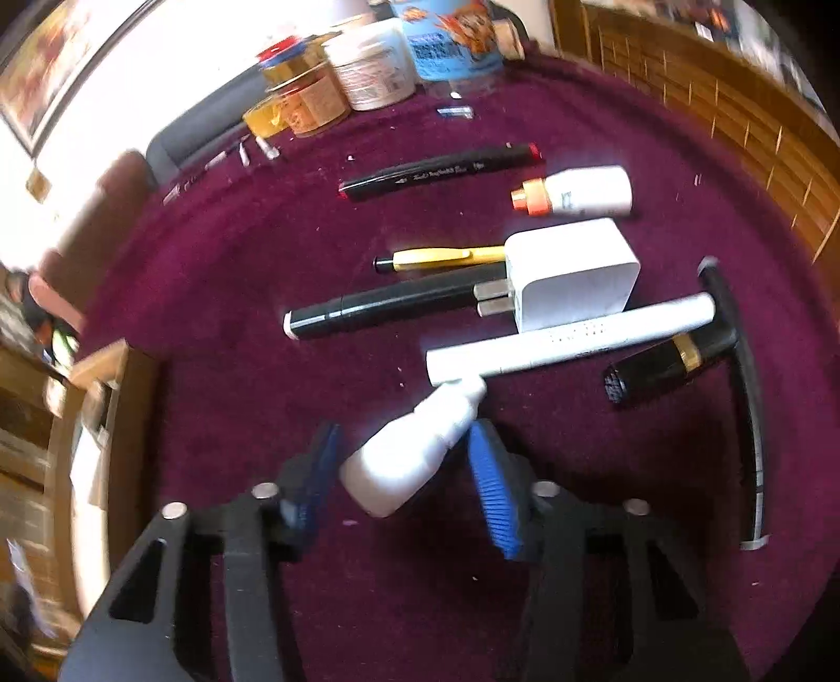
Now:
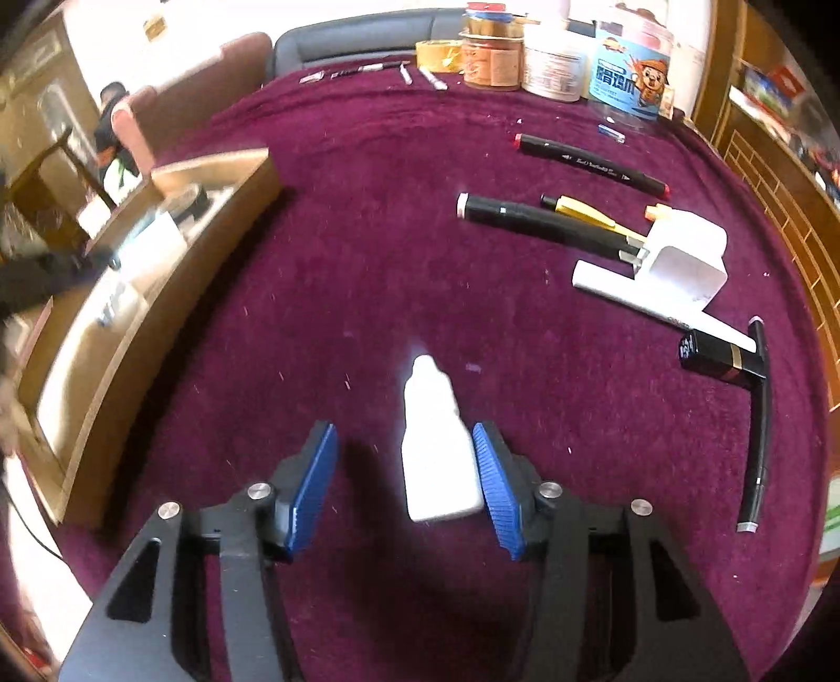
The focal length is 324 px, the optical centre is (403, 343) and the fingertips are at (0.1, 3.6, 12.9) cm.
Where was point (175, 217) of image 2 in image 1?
[91, 428]
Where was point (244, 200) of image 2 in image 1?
[130, 393]
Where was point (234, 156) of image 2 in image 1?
[109, 350]
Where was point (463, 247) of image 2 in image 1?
[310, 378]
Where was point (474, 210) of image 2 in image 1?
[302, 328]
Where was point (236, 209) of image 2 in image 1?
[127, 405]
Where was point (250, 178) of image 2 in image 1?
[124, 376]
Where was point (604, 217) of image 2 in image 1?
[453, 251]
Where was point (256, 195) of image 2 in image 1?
[139, 383]
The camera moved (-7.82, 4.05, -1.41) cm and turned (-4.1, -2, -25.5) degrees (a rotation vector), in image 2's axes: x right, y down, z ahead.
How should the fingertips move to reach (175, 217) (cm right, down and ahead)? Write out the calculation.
Same point in image 1: (91, 428)
Lens distortion: too large to triangulate
Depth: about 21.3 cm
Right of the camera: about -19.8 cm
Down from the camera: about -10.9 cm
Offset = (right, down, depth) - fingertips = (-19.8, -10.9, 21.3) - (0.1, 3.6, 12.9) = (-19.9, -14.5, 8.4) cm
Would the fingertips close on that exact spot? no
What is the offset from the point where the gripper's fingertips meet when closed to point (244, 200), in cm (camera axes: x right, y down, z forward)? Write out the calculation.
Same point in image 1: (130, 393)
Lens distortion: too large to triangulate
Depth: about 19.3 cm
Right of the camera: about -11.3 cm
Down from the camera: about -10.2 cm
Offset = (right, down, depth) - fingertips = (-11.3, -10.2, 19.3) - (0.1, 3.6, 12.9) = (-11.4, -13.8, 6.4) cm
Would the fingertips close on that exact spot? no
